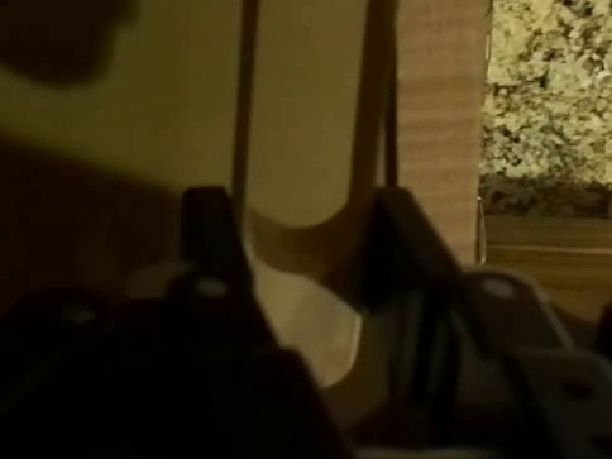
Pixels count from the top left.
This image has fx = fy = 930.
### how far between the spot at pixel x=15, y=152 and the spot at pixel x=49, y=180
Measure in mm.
12

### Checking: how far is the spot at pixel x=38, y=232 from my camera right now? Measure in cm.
26.6

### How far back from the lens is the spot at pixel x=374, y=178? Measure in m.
0.177

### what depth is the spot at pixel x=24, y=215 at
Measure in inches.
10.4

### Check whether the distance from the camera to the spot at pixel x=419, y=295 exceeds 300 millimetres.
No

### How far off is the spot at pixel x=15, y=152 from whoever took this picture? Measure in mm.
252

